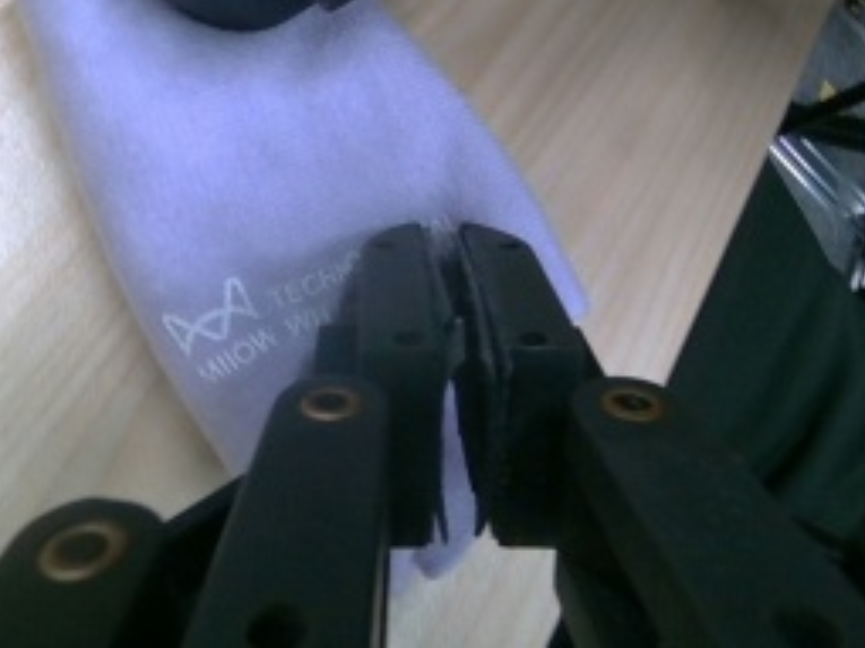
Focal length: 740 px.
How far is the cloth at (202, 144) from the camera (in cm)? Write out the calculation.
Physical size ≈ 4.4 cm
Edges: (87, 197), (414, 47)
Apparent size = sqrt((414 - 87)^2 + (197 - 47)^2) = 360 px
Depth = focal length * physical size / apparent size = 740 * 4.4 / 360 = 9.0 cm
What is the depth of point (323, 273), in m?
0.087
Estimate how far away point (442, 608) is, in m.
0.121
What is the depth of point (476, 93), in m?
0.144
